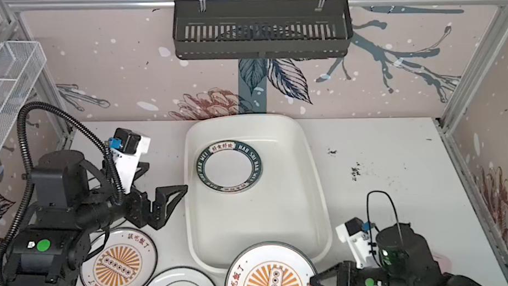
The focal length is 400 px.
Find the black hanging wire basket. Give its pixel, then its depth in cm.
(321, 27), 96.1 cm
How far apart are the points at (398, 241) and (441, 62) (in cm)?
71.5
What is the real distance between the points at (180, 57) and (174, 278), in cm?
50.8
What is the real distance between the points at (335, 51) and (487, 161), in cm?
53.4
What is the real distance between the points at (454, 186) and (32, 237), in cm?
103.8
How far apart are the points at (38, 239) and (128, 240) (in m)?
0.504
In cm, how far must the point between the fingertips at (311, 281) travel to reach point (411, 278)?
21.3
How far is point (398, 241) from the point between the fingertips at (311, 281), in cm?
21.4
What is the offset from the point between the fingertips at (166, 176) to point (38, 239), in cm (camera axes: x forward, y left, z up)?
-21.4, 11.9, -6.8
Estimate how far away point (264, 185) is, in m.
1.081
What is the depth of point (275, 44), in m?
1.060
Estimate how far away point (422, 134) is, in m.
1.214
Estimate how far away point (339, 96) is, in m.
1.208
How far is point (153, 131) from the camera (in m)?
1.256
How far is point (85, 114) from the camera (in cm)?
124.5
